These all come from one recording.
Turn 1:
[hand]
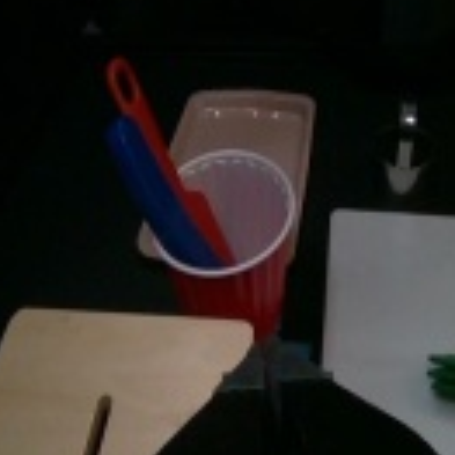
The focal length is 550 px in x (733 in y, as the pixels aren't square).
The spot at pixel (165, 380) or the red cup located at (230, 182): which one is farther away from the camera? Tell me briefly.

My answer is the red cup located at (230, 182).

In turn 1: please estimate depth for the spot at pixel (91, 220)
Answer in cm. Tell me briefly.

53.6 cm, roughly.

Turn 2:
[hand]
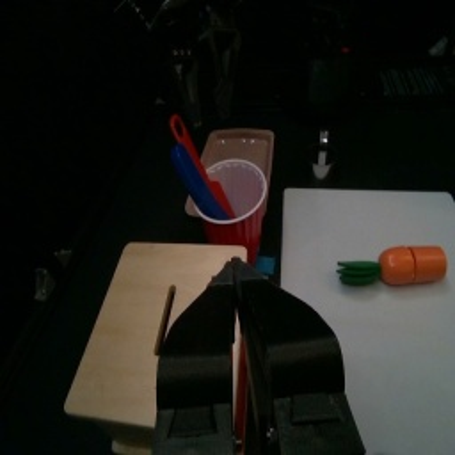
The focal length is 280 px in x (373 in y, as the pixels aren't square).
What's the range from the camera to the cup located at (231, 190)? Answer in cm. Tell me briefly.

Maybe 42.9 cm.

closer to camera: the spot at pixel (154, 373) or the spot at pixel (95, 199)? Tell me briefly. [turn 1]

Looks like the spot at pixel (154, 373).

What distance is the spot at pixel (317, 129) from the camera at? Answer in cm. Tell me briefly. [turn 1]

About 58.7 cm from the camera.

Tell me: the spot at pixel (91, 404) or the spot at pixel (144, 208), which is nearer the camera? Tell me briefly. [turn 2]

It looks like the spot at pixel (91, 404) is nearer.

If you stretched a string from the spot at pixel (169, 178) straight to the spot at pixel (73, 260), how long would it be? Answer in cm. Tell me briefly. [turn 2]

Straight line: 20.8 cm.

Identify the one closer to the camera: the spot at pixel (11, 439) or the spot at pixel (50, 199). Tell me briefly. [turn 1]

The spot at pixel (11, 439), by the look of it.

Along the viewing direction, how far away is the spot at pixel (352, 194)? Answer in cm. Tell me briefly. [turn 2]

I'd estimate 47.2 cm.

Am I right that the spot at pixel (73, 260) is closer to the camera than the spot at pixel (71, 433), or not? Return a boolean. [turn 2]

False

